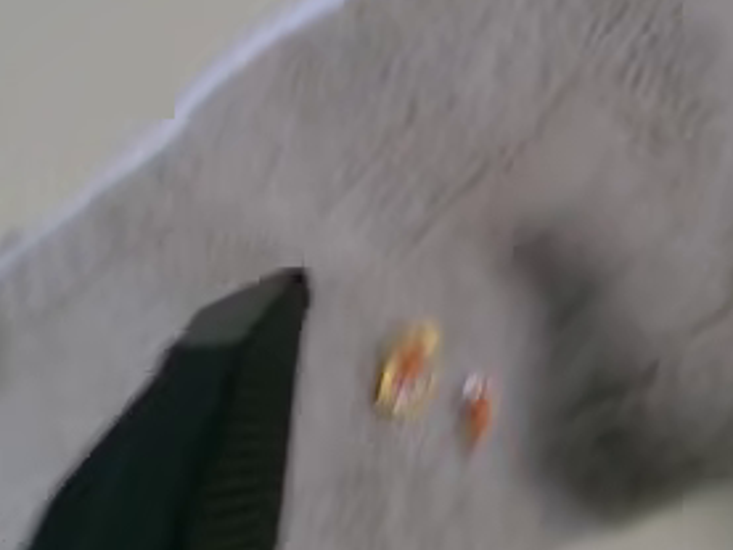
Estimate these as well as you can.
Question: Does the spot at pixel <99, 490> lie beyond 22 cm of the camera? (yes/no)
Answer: no

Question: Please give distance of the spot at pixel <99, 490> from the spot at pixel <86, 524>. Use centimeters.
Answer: It comes to 0.4 cm.

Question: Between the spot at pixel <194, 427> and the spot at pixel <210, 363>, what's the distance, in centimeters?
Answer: 1.0 cm or so.

